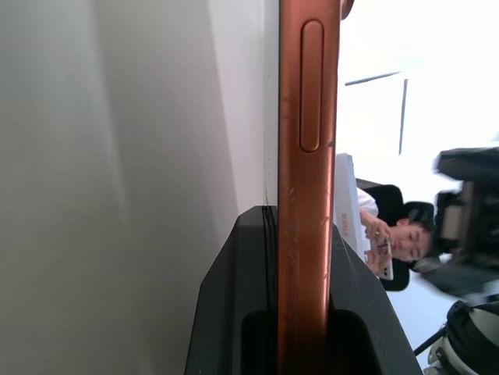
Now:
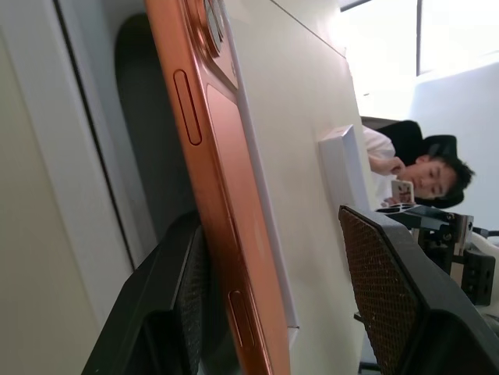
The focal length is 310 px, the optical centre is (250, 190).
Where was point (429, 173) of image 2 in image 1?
[408, 236]
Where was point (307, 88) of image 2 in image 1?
hidden
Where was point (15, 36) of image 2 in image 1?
out of view
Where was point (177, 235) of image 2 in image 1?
on the gripper
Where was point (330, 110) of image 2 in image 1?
hidden
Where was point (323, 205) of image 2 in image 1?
hidden
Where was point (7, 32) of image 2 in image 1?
out of view
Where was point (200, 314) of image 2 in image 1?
on the gripper
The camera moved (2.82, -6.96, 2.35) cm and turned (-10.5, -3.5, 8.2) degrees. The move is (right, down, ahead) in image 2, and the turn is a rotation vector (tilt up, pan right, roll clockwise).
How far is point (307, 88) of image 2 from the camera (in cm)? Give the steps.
In image 1: hidden, so can't triangulate
Depth: about 36.8 cm
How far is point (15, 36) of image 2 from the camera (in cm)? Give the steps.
In image 1: out of view, so can't triangulate
Depth: about 8.2 cm
